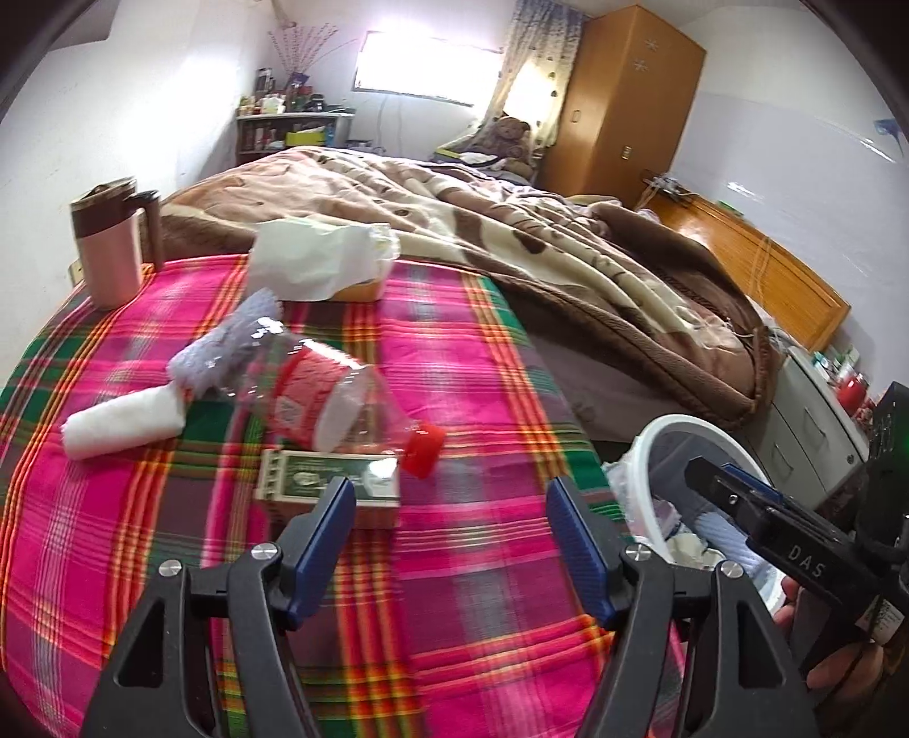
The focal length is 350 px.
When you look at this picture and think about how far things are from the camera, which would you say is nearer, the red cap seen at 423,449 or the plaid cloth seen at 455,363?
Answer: the red cap
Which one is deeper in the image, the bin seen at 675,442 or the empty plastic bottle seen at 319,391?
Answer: My answer is the bin.
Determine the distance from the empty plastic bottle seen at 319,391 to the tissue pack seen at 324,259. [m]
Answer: Somewhere around 0.174 meters.
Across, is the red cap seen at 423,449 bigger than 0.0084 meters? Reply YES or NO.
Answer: YES
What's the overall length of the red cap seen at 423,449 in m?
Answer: I'd put the red cap seen at 423,449 at 0.029 meters.
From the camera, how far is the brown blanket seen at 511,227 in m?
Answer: I'd estimate 0.702 meters.
